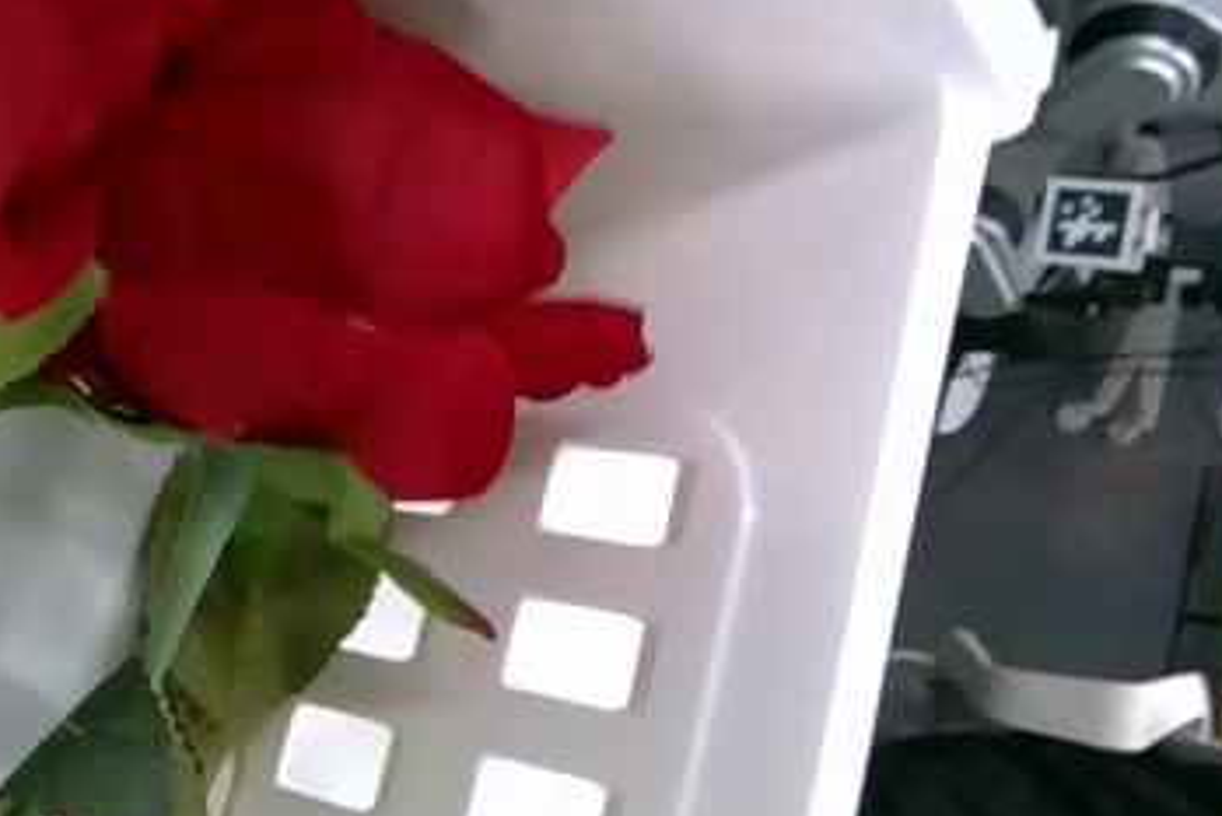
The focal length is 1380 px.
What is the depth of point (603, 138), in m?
0.19
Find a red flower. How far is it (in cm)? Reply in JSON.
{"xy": [306, 211], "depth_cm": 16.4}
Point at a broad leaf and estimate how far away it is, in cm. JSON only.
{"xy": [414, 579], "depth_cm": 22.1}
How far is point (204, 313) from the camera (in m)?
0.17
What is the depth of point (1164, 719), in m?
1.16
